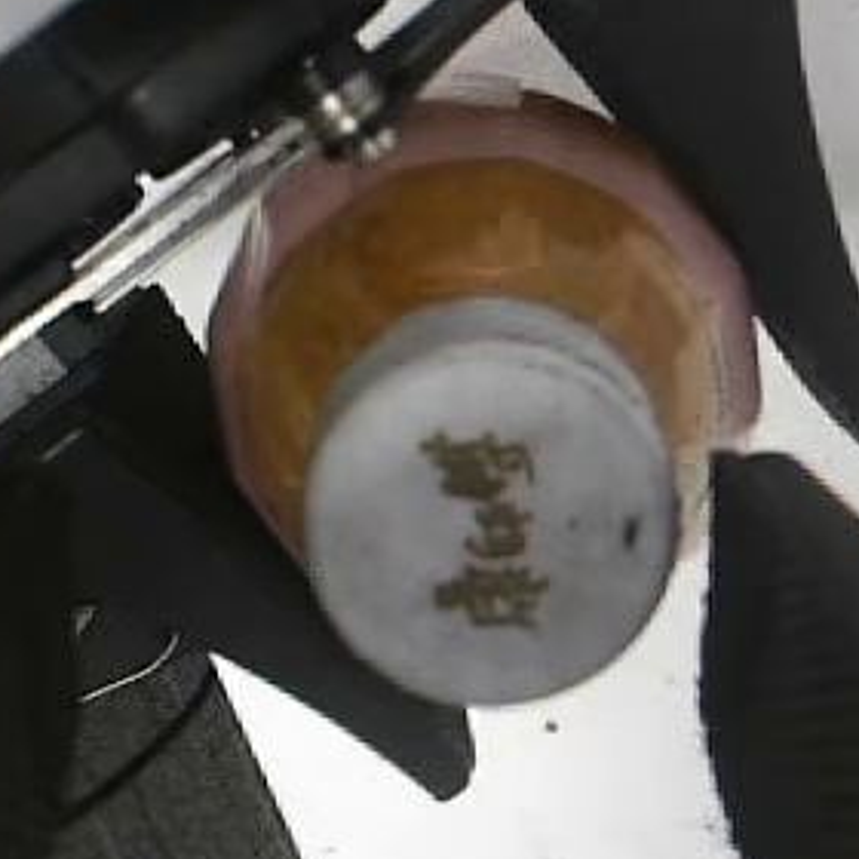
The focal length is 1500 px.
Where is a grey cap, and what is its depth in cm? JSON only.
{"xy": [495, 516], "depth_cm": 11.5}
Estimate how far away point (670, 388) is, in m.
0.151
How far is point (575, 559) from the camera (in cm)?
11.4
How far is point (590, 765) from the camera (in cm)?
34.4
